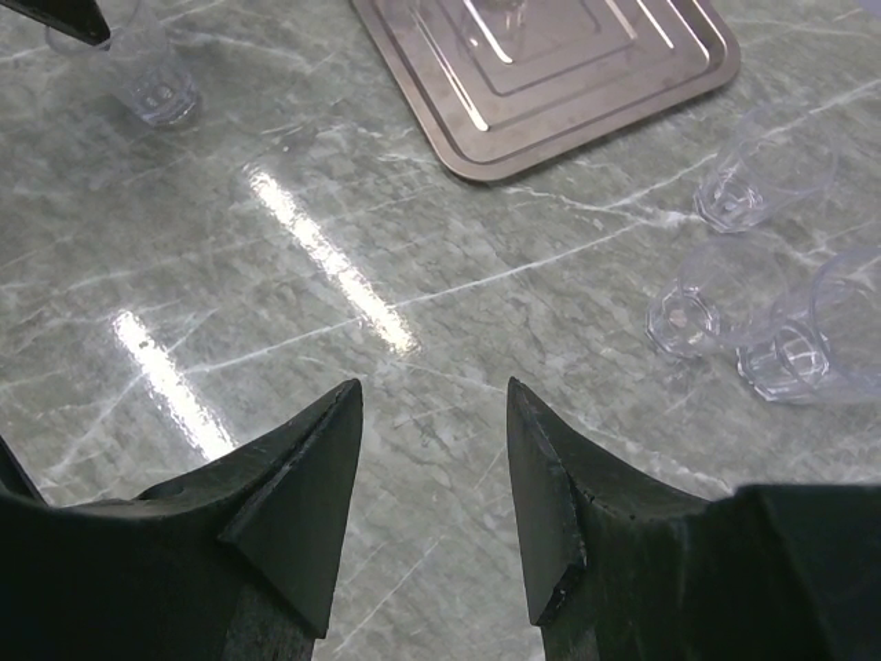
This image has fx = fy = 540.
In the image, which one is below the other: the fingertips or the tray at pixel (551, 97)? The fingertips.
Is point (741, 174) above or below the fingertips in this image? Above.
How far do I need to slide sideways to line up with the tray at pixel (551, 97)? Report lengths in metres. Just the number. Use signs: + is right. 0.079
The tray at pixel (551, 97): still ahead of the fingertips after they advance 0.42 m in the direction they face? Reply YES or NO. NO.
